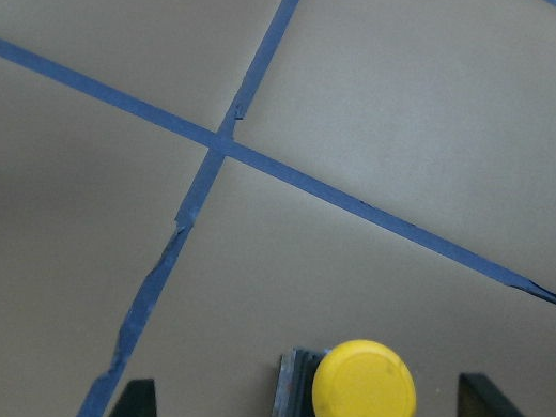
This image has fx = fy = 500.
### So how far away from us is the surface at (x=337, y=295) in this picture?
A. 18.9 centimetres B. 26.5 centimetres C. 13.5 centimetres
B

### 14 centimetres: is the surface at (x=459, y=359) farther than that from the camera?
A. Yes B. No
A

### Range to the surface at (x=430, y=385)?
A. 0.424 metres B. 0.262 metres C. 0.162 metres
B

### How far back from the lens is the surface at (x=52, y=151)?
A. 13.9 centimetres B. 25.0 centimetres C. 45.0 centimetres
B

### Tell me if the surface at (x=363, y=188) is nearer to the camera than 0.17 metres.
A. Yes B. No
B

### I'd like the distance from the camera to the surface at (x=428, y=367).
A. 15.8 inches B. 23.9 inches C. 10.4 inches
C

